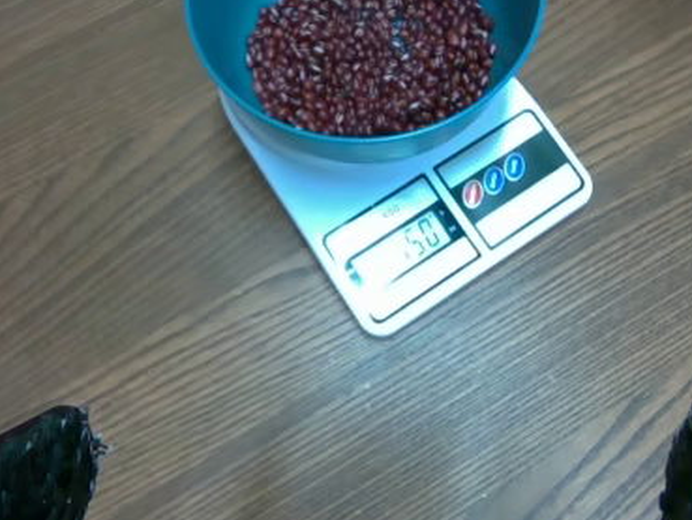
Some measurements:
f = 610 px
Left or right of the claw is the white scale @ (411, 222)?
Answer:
Easy: right.
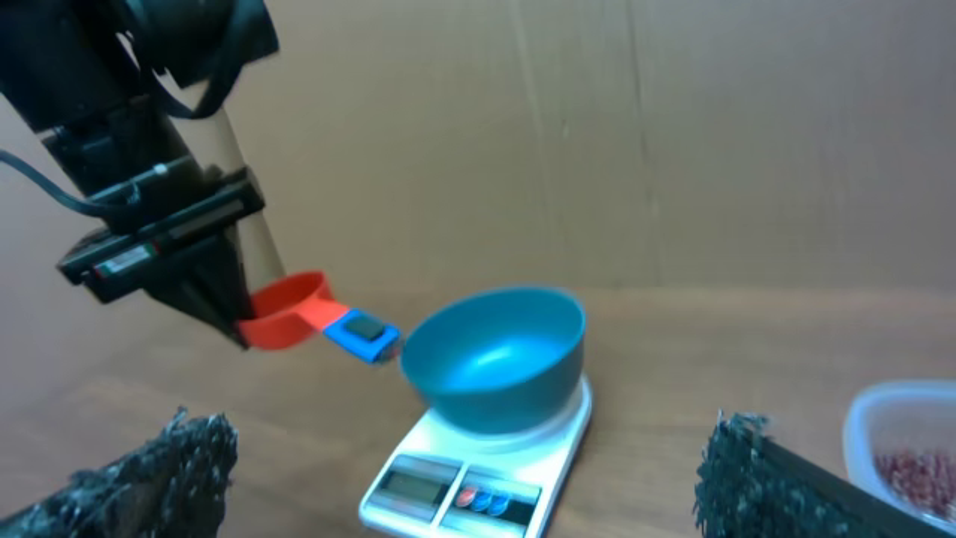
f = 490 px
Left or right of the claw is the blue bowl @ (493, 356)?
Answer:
Easy: right.
